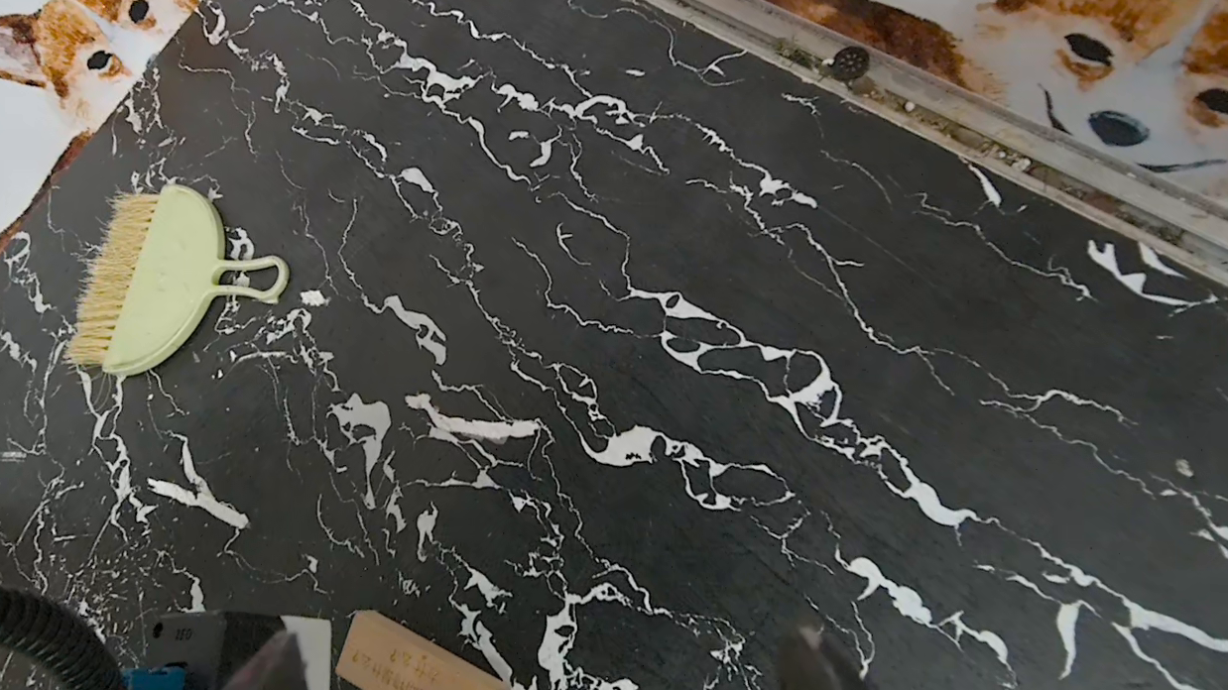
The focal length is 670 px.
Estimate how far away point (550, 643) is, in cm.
27.9
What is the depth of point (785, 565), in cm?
25.6
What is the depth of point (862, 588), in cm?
24.5
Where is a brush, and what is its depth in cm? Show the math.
Position in the image: (156, 269)
Edges: (166, 358), (208, 200)
Span in the image = √((208 − 166)² + (358 − 200)²) = 163 px
Actual span ≈ 9.6 cm
Depth = focal length × actual span / span in the image = 670 × 9.6 / 163 = 39.5 cm
